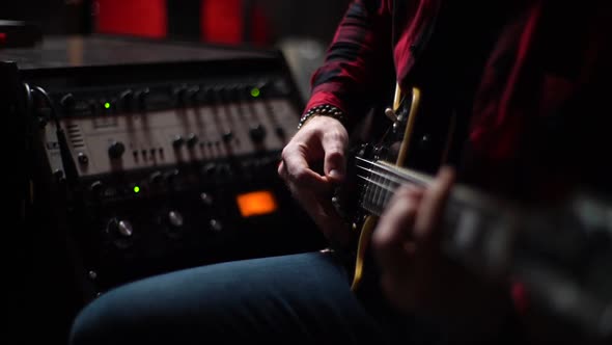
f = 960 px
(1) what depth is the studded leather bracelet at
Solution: It's about 4.9 feet away.
